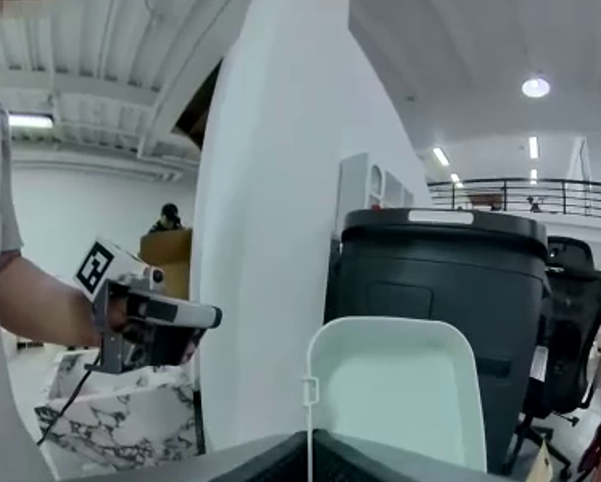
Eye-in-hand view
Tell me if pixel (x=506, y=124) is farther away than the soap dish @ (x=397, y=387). Yes
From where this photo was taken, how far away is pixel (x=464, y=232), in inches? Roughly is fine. 17 inches
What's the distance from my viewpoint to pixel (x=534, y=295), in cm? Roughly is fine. 39 centimeters
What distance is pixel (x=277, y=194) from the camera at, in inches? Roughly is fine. 20 inches
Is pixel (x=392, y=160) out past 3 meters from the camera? No
